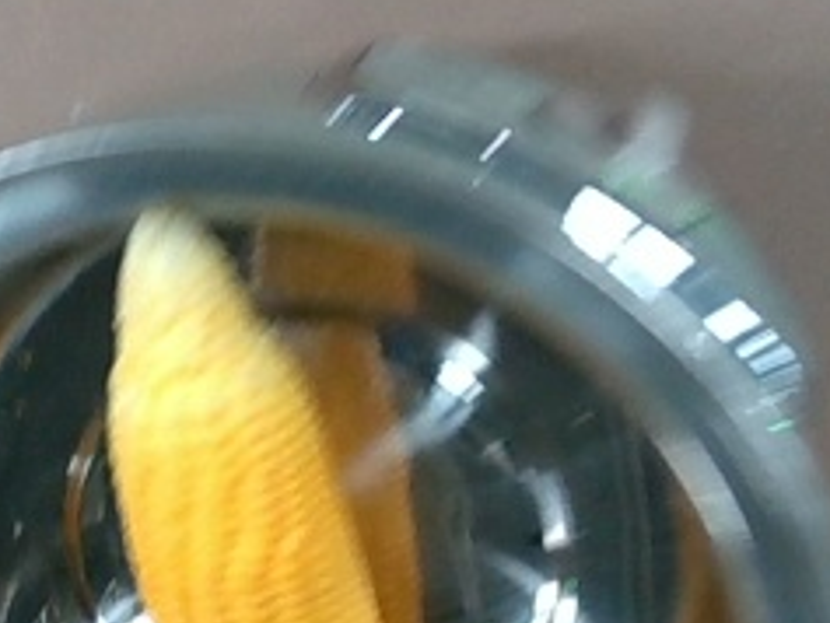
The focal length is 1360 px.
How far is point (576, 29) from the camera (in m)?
0.352
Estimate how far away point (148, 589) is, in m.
0.281
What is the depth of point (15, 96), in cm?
38.2
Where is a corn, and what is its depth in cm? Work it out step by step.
Position in the image: (229, 498)
Edges: (144, 596), (354, 540)
Apparent size = sqrt((354 - 144)**2 + (596 - 540)**2) = 217 px
Actual size ~ 4.5 cm
Distance = focal length * actual size / apparent size = 1360 * 4.5 / 217 = 28.2 cm
